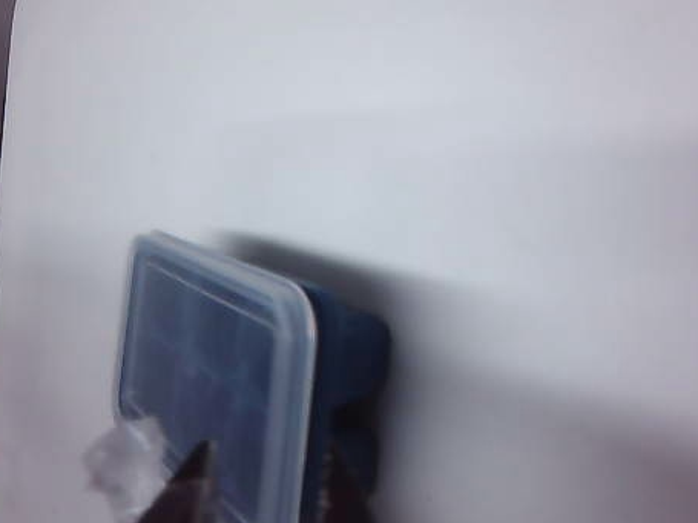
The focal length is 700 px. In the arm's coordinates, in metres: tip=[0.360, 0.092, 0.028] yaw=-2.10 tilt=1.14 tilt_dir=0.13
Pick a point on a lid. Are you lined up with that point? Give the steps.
Lid: at (207, 384)
Spot straight below the gripper: (603, 429)
Gap right in the image ≈ -0.105 m
Gap up in the image ≈ 0.005 m
Image right, in the arm's axes = (cos(yaw), sin(yaw)) = (cos(-2.10), sin(-2.10)) = (-0.505, -0.863)
Image up, in the arm's axes = (-sin(yaw), cos(yaw)) = (0.863, -0.505)
Move = gap right × image right + gap up × image up = -0.105 × (-0.505, -0.863) + 0.005 × (0.863, -0.505) = (0.057, 0.088) m
New position = tip + move = (0.360, 0.092) + (0.057, 0.088) = (0.417, 0.180) m
Distance to move = √(0.057² + 0.088²) = 0.105 m
Lined up (within 0.02 m)? 0.105 ≥ 0.02, so no
